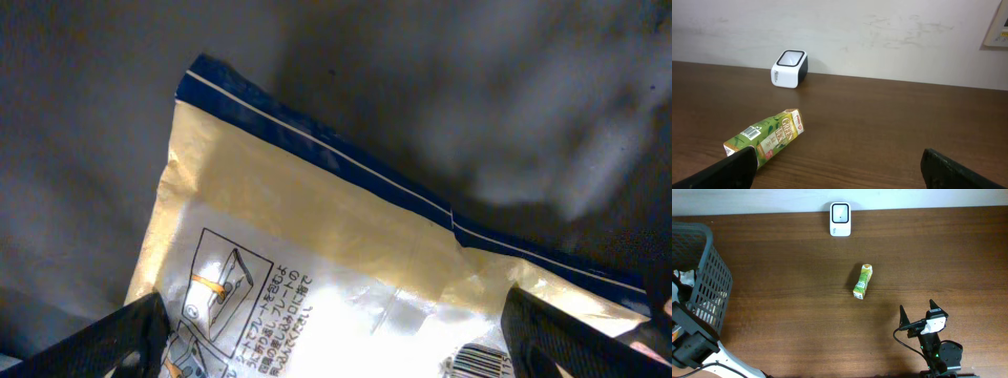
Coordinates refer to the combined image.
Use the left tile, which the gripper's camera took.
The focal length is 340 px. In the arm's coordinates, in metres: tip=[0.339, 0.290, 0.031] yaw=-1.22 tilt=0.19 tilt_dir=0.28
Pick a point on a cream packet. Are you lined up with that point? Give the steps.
Cream packet: pixel (336, 262)
Where the gripper would land: (334, 310)
Error right in the image ≈ 0.000 m
Error up in the image ≈ 0.016 m
Image right, in the arm's axes = (cos(yaw), sin(yaw)) = (cos(-1.22), sin(-1.22)) = (0.344, -0.939)
Image up, in the arm's axes = (-sin(yaw), cos(yaw)) = (0.939, 0.344)
Move = error right · image right + error up · image up = 0.000 · (0.344, -0.939) + 0.016 · (0.939, 0.344) = (0.015, 0.006) m
Goal = tip + move = (0.339, 0.290) + (0.015, 0.006) = (0.354, 0.296) m
Distance to move = √(0.015² + 0.006²) = 0.016 m
Lined up (within 0.02 m)? 0.016 < 0.02, so yes
